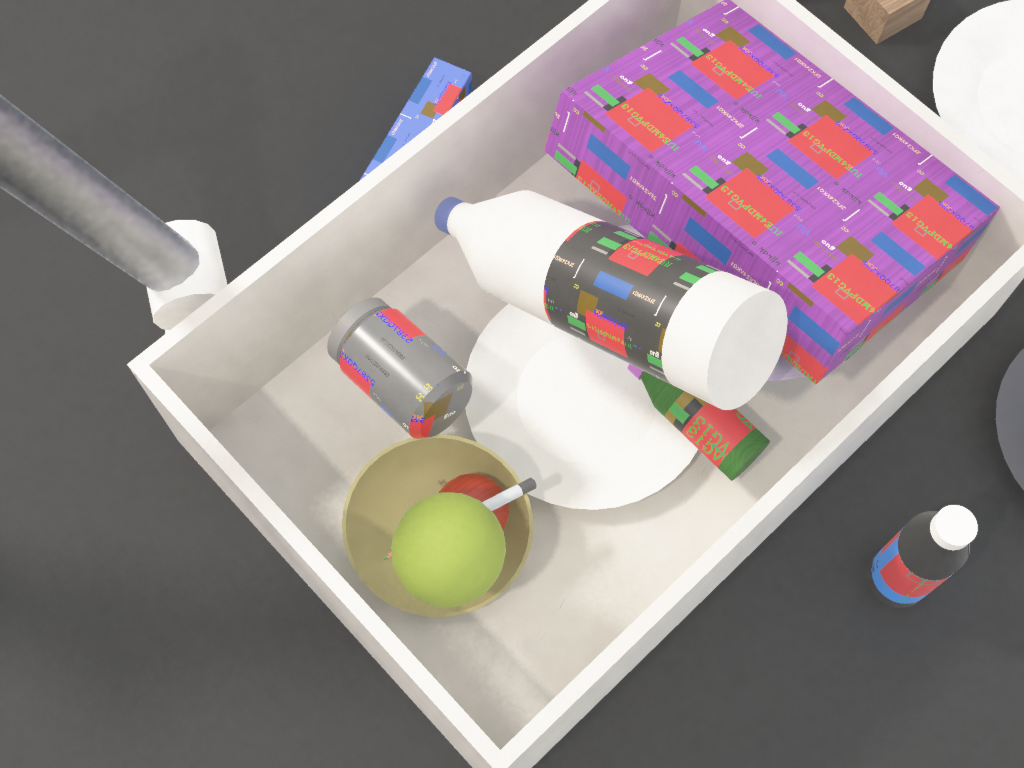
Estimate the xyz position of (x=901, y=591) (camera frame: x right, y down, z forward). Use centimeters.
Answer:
(30.5, 16.2, 105.9)

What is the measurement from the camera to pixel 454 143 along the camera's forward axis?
3.604 ft

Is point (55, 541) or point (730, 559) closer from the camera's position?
point (730, 559)

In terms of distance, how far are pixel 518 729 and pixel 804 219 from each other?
0.452 m

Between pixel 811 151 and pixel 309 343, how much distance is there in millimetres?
450

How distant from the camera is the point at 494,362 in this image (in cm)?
116.2

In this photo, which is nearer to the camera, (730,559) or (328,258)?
(730,559)

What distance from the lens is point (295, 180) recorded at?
4.090 feet

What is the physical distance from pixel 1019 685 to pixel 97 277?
0.854 metres

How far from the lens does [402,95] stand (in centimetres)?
128.2

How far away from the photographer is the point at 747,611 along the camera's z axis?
1099 mm

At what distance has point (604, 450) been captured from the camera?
44.98 inches

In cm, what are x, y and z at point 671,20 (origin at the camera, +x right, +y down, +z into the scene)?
(14.6, -33.4, 124.3)

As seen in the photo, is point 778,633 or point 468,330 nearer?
point 778,633

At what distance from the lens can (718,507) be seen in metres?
1.129

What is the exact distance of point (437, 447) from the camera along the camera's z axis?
1074 mm

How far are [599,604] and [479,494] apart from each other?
0.145 meters

